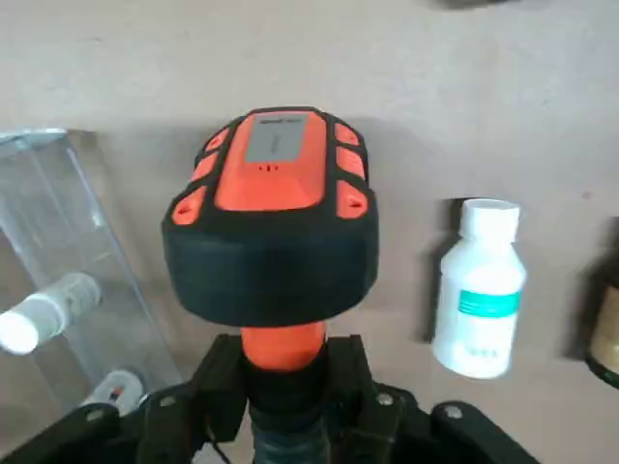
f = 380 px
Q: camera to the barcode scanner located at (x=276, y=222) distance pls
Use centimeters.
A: The barcode scanner located at (x=276, y=222) sits about 8.5cm away.
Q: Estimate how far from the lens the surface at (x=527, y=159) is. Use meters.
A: It's 0.221m away.
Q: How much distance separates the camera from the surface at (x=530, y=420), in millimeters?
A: That's 279mm.
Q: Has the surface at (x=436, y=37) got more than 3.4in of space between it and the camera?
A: Yes
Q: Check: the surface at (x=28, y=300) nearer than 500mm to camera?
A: Yes
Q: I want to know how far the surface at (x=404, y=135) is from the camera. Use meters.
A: Roughly 0.223m.
